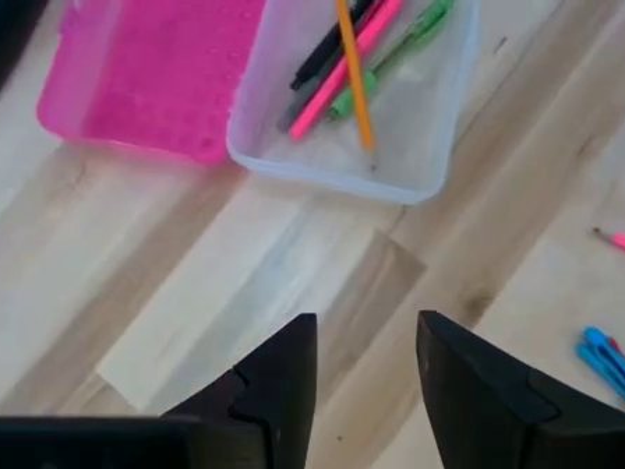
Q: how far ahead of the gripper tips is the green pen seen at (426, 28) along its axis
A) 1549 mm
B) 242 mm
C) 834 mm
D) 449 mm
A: B
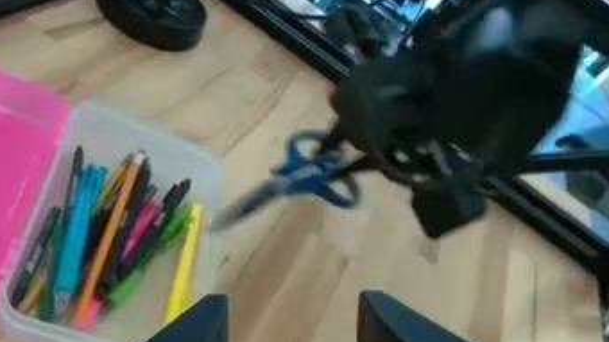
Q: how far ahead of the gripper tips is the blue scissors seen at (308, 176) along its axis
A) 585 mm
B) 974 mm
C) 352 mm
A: C
